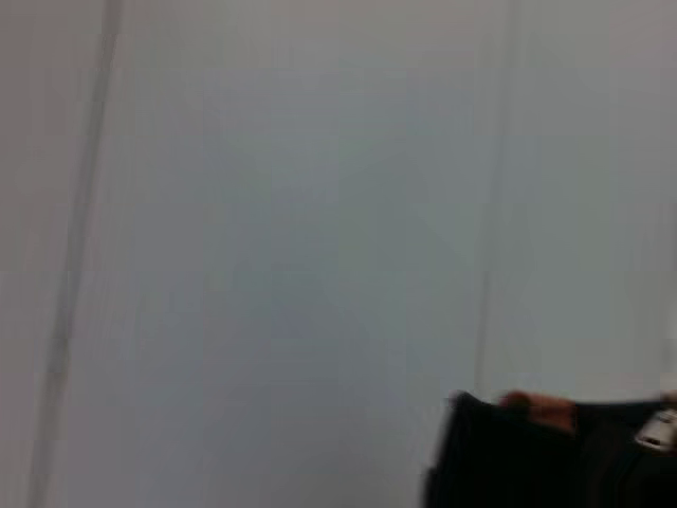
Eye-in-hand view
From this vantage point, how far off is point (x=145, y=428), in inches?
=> 20.8 in
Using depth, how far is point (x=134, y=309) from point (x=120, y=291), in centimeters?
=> 1.9 cm
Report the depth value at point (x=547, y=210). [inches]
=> 29.0 in
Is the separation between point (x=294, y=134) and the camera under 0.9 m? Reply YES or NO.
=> YES
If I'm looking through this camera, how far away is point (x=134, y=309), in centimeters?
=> 52.3 cm
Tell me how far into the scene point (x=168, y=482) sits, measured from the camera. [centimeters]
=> 53.5 cm
